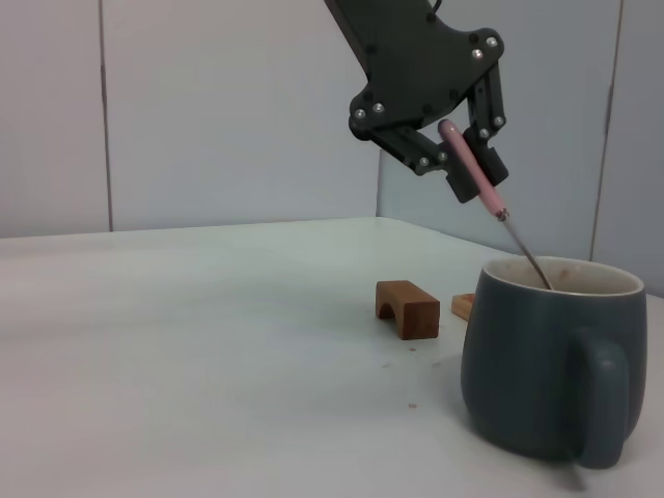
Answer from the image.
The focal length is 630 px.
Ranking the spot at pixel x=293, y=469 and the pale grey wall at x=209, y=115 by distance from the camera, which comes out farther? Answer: The pale grey wall at x=209, y=115.
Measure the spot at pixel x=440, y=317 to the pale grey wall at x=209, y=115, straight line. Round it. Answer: 48 centimetres.
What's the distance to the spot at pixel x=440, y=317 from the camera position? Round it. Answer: 53 centimetres.
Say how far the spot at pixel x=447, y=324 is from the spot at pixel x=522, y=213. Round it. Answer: 32 centimetres.
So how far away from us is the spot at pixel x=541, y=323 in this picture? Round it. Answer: 29 centimetres.
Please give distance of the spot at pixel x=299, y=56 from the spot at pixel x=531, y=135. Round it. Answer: 35 centimetres.
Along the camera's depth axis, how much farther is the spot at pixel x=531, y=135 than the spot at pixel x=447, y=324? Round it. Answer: 24 centimetres.
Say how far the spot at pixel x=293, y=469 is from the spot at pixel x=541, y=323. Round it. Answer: 13 centimetres.
